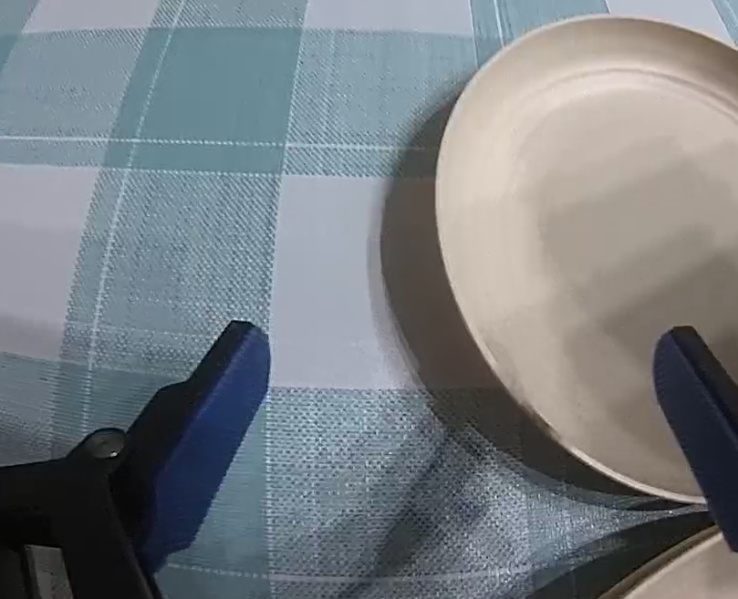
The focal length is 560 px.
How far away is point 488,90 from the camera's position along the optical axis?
22.2cm

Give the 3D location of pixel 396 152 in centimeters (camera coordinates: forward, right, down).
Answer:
(24.7, 1.2, -6.7)

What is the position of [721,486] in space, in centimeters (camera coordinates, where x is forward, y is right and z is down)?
(7.4, 5.4, 3.4)

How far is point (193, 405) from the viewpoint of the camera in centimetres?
8.8

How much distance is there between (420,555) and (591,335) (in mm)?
110

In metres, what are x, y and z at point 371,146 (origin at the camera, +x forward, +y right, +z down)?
(0.248, 0.001, -0.070)

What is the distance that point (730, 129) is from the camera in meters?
0.24

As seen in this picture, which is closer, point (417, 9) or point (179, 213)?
point (179, 213)

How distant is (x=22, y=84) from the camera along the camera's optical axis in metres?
0.26

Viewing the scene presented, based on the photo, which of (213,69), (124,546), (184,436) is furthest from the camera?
(213,69)

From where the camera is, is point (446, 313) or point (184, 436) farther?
point (446, 313)

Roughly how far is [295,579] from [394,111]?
0.21m

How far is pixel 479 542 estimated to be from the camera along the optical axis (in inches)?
7.56

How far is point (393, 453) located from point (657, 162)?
0.588ft

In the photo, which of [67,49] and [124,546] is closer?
[124,546]

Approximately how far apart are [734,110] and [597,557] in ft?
0.79

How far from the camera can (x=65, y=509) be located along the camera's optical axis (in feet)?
0.22

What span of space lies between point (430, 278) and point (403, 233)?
0.02 metres

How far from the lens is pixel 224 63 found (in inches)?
10.33

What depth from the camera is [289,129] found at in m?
0.25

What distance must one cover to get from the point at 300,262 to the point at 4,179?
6.42 inches

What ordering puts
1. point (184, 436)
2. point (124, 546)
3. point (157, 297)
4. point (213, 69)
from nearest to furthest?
point (124, 546)
point (184, 436)
point (157, 297)
point (213, 69)

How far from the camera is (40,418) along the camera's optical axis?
200 mm
